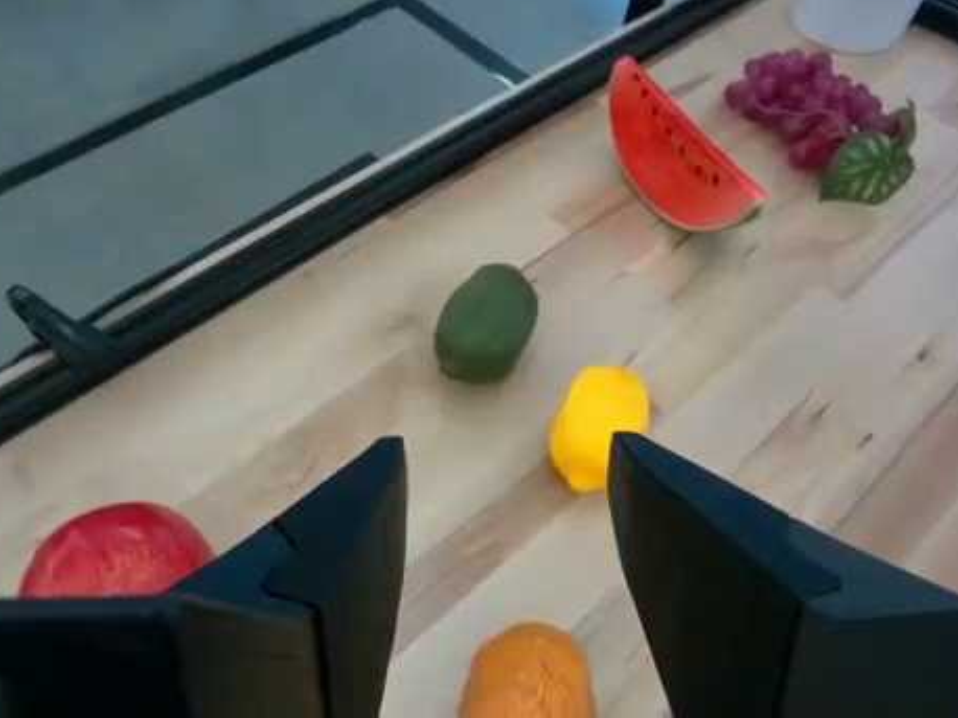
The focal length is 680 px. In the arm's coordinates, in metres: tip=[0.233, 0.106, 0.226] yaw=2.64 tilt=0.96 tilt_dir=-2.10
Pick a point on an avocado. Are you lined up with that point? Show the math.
Avocado: pixel (490, 312)
Going straight down, the gripper lands at: (449, 693)
Offset right in the picture ≈ 0.022 m
Offset up in the picture ≈ 0.180 m
Picture right, in the arm's axes = (cos(yaw), sin(yaw)) = (cos(2.64), sin(2.64)) = (-0.877, 0.481)
Picture up, in the arm's axes = (-sin(yaw), cos(yaw)) = (-0.481, -0.877)
Move = offset right × picture right + offset up × picture up = 0.022 × (-0.877, 0.481) + 0.180 × (-0.481, -0.877) = (-0.106, -0.147) m
Target = tip + move = (0.233, 0.106) + (-0.106, -0.147) = (0.127, -0.041) m
Distance to move = √((-0.106)² + (-0.147)²) = 0.181 m
Lined up (within 0.02 m)? 0.181 ≥ 0.02, so no
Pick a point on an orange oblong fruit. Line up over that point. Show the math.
Orange oblong fruit: pixel (528, 683)
Going straight down, the gripper lands at: (449, 693)
Offset right in the picture ≈ 0.029 m
Offset up in the picture ≈ -0.003 m
Picture right, in the arm's axes = (cos(yaw), sin(yaw)) = (cos(2.64), sin(2.64)) = (-0.877, 0.481)
Picture up, in the arm's axes = (-sin(yaw), cos(yaw)) = (-0.481, -0.877)
Move = offset right × picture right + offset up × picture up = 0.029 × (-0.877, 0.481) + (-0.003) × (-0.481, -0.877) = (-0.024, 0.017) m
Target = tip + move = (0.233, 0.106) + (-0.024, 0.017) = (0.209, 0.123) m
Distance to move = √((-0.024)² + 0.017²) = 0.029 m
Lined up to begin with (within 0.02 m)? 0.029 ≥ 0.02, so no
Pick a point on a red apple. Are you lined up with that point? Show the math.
Red apple: pixel (124, 551)
Going straight down, the gripper lands at: (449, 693)
Offset right in the picture ≈ -0.134 m
Offset up in the picture ≈ 0.042 m
Picture right, in the arm's axes = (cos(yaw), sin(yaw)) = (cos(2.64), sin(2.64)) = (-0.877, 0.481)
Picture up, in the arm's axes = (-sin(yaw), cos(yaw)) = (-0.481, -0.877)
Move = offset right × picture right + offset up × picture up = -0.134 × (-0.877, 0.481) + 0.042 × (-0.481, -0.877) = (0.097, -0.101) m
Target = tip + move = (0.233, 0.106) + (0.097, -0.101) = (0.330, 0.005) m
Distance to move = √(0.097² + (-0.101)²) = 0.140 m
Lined up (within 0.02 m)? 0.140 ≥ 0.02, so no
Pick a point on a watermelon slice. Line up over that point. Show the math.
Watermelon slice: pixel (685, 176)
Going straight down, the gripper lands at: (449, 693)
Offset right in the picture ≈ 0.152 m
Offset up in the picture ≈ 0.291 m
Picture right, in the arm's axes = (cos(yaw), sin(yaw)) = (cos(2.64), sin(2.64)) = (-0.877, 0.481)
Picture up, in the arm's axes = (-sin(yaw), cos(yaw)) = (-0.481, -0.877)
Move = offset right × picture right + offset up × picture up = 0.152 × (-0.877, 0.481) + 0.291 × (-0.481, -0.877) = (-0.273, -0.182) m
Target = tip + move = (0.233, 0.106) + (-0.273, -0.182) = (-0.040, -0.076) m
Distance to move = √((-0.273)² + (-0.182)²) = 0.328 m
Lined up to begin with (within 0.02 m)? 0.328 ≥ 0.02, so no
